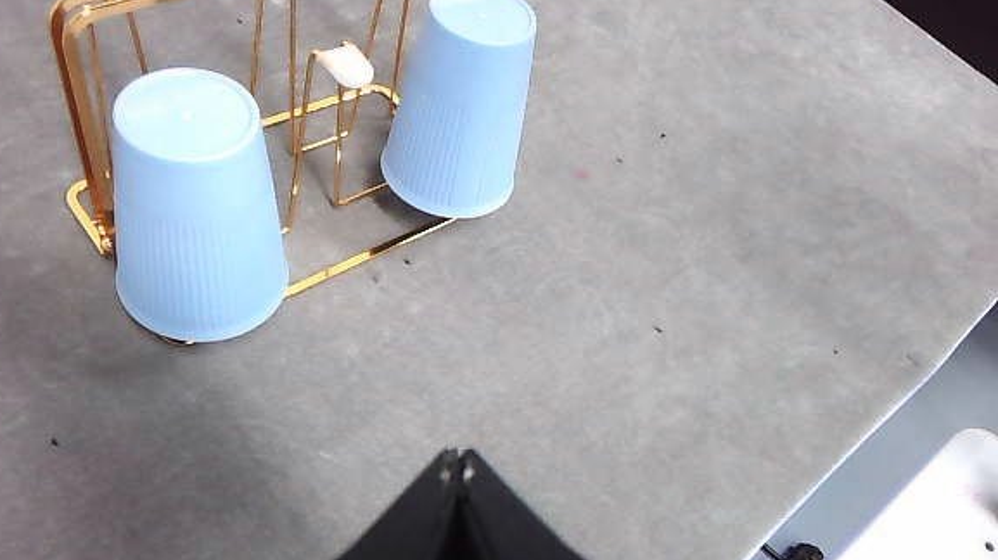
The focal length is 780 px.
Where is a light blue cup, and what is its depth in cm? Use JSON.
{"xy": [196, 213], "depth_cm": 32.7}
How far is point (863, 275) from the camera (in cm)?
58.0
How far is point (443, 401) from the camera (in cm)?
44.4
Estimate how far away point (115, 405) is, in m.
0.401
